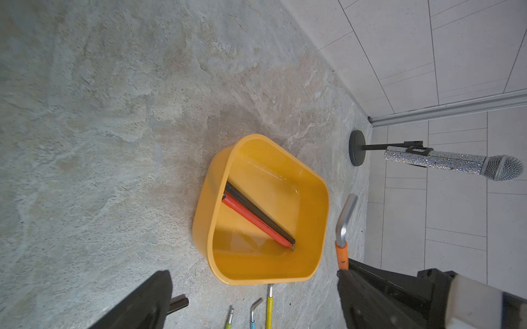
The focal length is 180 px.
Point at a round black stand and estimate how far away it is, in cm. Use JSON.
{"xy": [357, 142], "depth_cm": 59.5}
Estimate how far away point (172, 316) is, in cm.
21.3
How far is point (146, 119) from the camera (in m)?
0.193
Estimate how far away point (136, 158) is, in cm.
18.7
